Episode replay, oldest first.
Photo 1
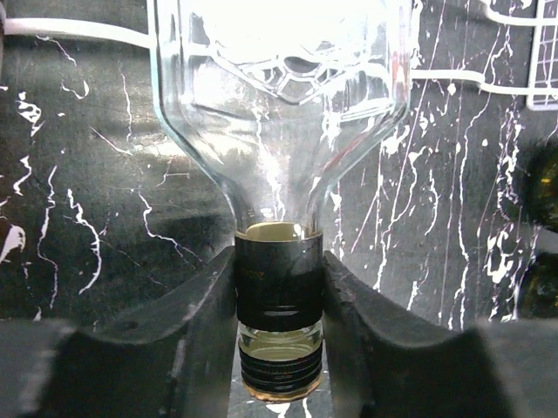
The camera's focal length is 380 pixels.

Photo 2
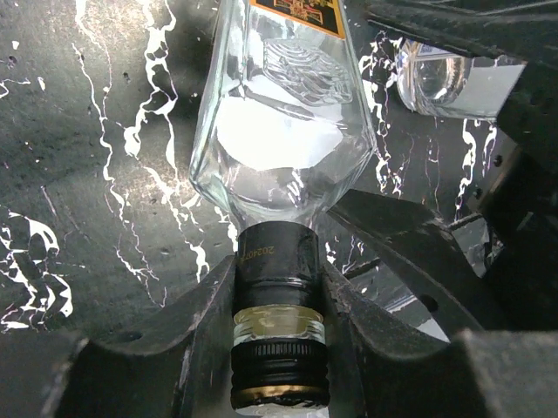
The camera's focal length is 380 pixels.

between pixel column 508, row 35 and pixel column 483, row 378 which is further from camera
pixel column 508, row 35
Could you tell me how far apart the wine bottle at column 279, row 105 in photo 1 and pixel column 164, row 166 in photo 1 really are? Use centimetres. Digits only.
6.6
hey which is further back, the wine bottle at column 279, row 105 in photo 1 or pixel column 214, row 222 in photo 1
pixel column 214, row 222 in photo 1
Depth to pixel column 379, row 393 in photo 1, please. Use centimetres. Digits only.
5.6
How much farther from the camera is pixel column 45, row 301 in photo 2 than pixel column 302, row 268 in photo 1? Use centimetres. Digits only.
15.8
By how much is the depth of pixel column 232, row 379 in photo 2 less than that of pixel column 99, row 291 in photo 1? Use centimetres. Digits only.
3.8
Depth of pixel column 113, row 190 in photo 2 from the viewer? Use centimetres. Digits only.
27.6
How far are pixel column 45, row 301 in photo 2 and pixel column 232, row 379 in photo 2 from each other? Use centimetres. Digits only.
22.8
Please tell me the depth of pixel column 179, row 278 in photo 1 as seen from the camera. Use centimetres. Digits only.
16.3
